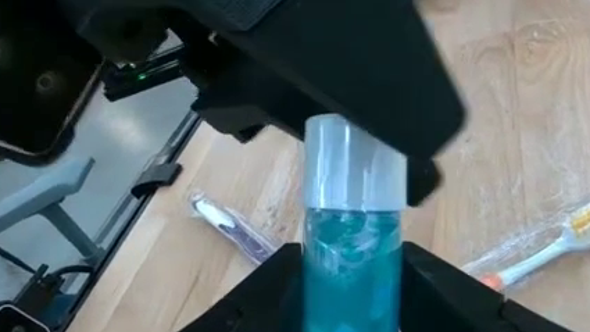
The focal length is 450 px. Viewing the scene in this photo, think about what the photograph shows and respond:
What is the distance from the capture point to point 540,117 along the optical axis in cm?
26.9

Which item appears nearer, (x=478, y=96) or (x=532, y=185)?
(x=532, y=185)

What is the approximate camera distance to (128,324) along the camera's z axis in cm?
31.2

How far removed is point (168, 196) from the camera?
0.422 meters

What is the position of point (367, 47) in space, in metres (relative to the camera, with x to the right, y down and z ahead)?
(0.012, -0.019, 0.073)

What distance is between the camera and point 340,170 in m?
0.089

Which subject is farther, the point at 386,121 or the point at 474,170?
the point at 474,170

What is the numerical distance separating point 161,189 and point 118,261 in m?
0.085

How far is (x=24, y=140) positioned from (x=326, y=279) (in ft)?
0.285

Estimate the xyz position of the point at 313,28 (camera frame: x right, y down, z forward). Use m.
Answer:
(0.003, -0.022, 0.073)

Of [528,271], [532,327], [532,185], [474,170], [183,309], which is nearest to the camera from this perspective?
[532,327]

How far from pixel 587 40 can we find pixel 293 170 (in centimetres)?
22.4

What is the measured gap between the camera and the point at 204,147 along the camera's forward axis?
0.460 metres

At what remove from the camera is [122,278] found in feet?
1.172

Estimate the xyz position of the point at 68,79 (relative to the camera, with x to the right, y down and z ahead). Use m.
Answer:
(-0.062, -0.023, 0.124)

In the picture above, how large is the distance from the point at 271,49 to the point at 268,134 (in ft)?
1.132

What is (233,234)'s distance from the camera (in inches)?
12.48

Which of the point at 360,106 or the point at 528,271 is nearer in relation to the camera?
the point at 360,106

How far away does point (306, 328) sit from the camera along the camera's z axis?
90mm

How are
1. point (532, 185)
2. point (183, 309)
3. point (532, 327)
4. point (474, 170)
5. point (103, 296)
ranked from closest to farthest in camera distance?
point (532, 327), point (532, 185), point (474, 170), point (183, 309), point (103, 296)

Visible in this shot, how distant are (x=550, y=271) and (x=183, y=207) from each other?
11.39 inches

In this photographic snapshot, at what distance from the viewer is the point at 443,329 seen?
73 mm
